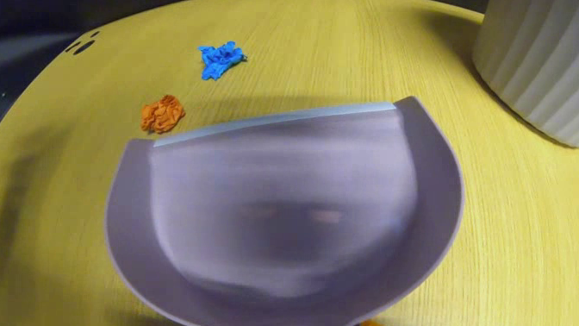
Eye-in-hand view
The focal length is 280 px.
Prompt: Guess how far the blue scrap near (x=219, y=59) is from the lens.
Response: The depth is 23.9cm.

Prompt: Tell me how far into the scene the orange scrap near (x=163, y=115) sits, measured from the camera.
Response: Around 20.2cm.

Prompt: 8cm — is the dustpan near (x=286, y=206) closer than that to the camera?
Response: nope

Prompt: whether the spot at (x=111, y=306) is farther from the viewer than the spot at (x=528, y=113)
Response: nope

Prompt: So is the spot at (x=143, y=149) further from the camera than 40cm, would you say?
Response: nope

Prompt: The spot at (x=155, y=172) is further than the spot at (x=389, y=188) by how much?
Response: 2.4cm behind.

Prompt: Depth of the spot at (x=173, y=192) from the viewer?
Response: Maybe 16.9cm.

